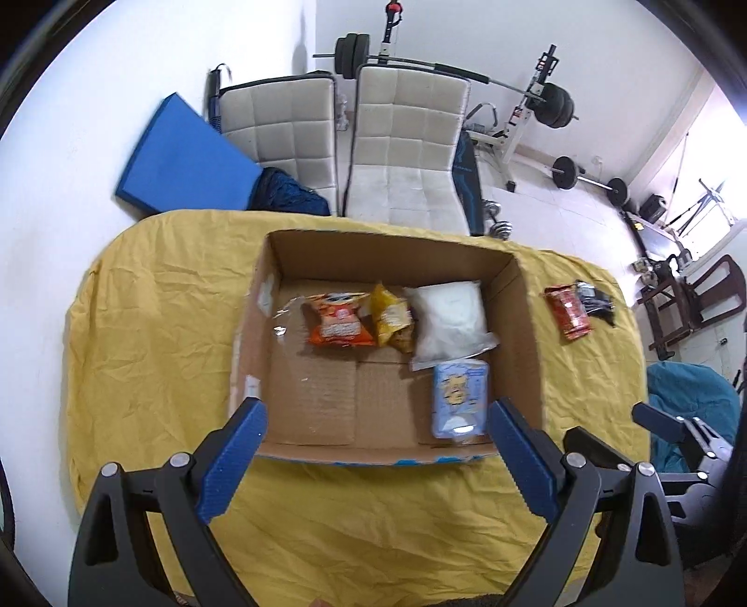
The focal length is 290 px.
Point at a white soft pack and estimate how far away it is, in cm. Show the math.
Pixel: (450, 321)
Edge pixels: (444, 283), (456, 359)
Size in the image = √((456 - 444)² + (359 - 283)²) = 77 px
True size ≈ 10.1 cm
Depth = focal length × true size / size in the image = 290 × 10.1 / 77 = 38.0 cm
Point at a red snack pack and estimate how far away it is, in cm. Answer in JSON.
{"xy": [567, 313], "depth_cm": 43.3}
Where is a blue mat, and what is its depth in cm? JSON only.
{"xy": [181, 163], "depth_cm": 49.2}
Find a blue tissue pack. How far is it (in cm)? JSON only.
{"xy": [460, 397], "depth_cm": 33.7}
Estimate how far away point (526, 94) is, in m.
1.20
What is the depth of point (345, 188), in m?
0.94
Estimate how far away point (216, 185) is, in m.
0.62
